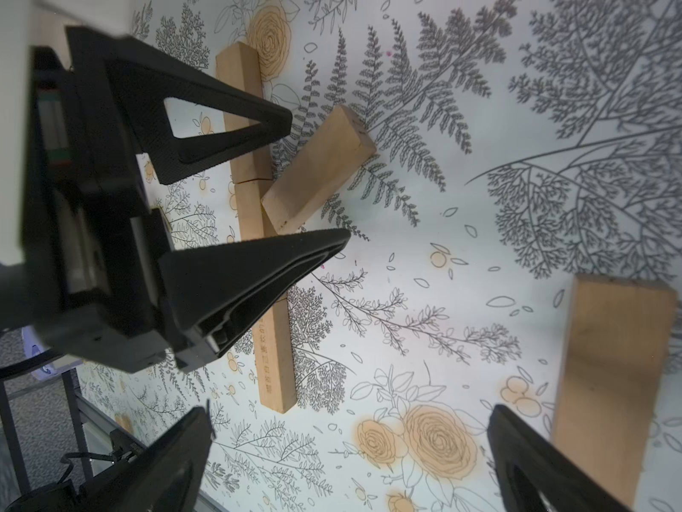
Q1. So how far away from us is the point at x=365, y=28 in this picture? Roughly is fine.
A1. The camera is 0.14 metres from the point at x=365, y=28.

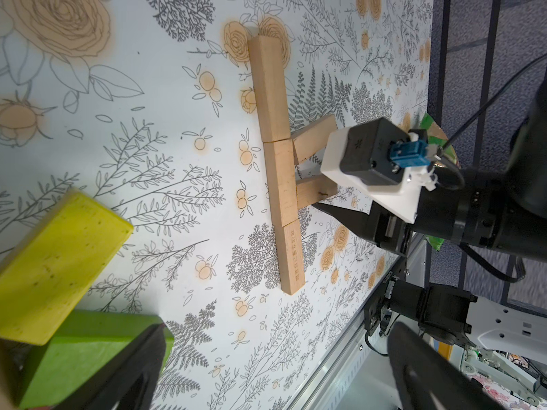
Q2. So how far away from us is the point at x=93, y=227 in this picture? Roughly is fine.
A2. The camera is 0.11 metres from the point at x=93, y=227.

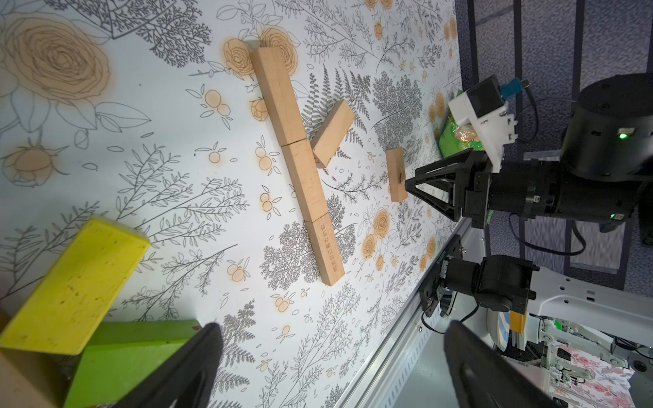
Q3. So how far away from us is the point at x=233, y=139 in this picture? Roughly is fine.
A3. The camera is 0.19 metres from the point at x=233, y=139.

